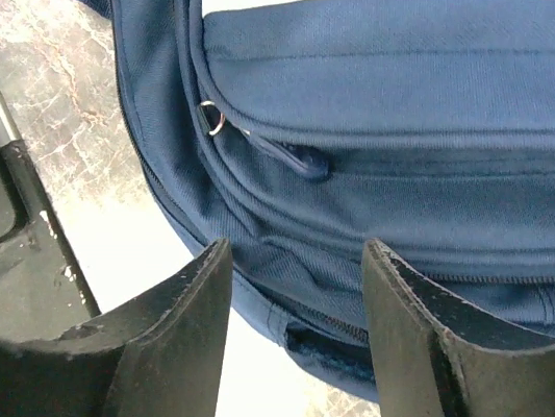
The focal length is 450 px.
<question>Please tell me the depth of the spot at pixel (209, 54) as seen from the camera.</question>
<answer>16.0 centimeters</answer>
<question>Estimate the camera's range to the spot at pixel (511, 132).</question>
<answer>12.9 centimeters</answer>
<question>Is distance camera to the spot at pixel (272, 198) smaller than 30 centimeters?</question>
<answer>yes</answer>
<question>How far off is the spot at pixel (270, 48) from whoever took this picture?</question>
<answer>15.3 centimeters</answer>
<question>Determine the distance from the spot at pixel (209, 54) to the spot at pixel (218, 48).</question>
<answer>0.4 centimeters</answer>
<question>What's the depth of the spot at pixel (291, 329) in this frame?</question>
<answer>17.6 centimeters</answer>
